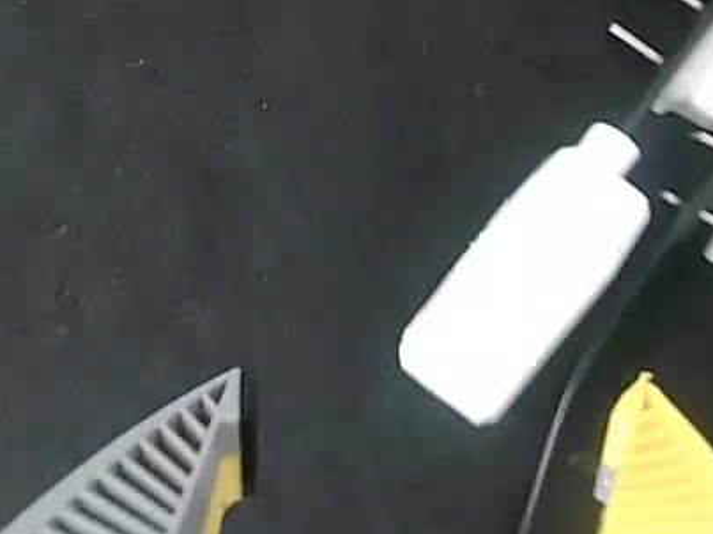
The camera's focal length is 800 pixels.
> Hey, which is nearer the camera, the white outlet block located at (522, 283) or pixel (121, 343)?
the white outlet block located at (522, 283)
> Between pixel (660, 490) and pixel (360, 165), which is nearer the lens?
pixel (660, 490)
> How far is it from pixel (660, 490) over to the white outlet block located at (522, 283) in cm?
5cm
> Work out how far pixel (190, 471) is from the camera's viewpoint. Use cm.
10cm
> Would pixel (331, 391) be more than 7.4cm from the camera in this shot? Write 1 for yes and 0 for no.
1
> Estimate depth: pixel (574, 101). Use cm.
16cm
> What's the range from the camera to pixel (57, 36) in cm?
18cm
